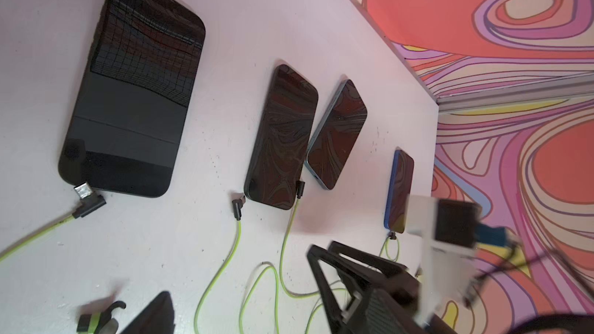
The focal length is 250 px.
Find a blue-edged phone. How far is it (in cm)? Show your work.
Position in the image: (402, 169)
Edges: (393, 231), (405, 152)
Apparent size = √((405 − 393)² + (231 − 152)²) = 80 px
Physical size ≈ 14.9 cm
Depth = focal length × physical size / apparent size = 250 × 14.9 / 80 = 46.6 cm
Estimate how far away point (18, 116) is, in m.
0.149
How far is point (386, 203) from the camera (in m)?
0.466
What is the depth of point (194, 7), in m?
0.218
